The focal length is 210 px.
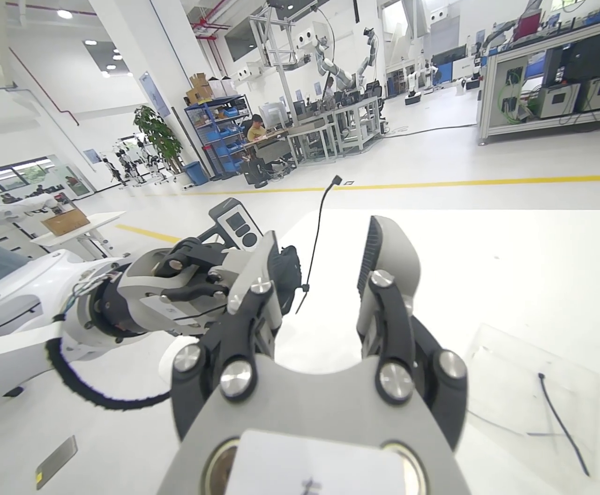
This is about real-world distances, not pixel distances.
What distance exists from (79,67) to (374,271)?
831.1cm

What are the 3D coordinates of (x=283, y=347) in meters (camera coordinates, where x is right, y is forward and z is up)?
(-0.056, 0.341, -0.190)

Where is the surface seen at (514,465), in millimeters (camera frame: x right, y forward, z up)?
(176, 184, -210)

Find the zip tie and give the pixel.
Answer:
(318, 229)

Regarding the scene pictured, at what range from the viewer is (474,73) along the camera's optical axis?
459.3cm

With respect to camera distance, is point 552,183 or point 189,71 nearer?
point 552,183

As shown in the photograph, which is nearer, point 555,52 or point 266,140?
point 555,52

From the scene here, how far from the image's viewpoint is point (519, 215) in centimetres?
45.7

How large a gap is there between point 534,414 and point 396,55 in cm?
677.6

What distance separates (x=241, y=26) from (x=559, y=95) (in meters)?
6.766

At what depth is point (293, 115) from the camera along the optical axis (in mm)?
3951

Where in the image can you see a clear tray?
[491, 347]

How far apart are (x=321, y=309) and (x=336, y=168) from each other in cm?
330.0

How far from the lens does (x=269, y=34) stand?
3494 mm

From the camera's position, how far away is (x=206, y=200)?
3804 mm

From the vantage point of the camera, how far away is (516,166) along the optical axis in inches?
79.00

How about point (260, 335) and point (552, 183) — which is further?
point (552, 183)

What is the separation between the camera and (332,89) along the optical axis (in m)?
3.754

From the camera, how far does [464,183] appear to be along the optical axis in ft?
6.597
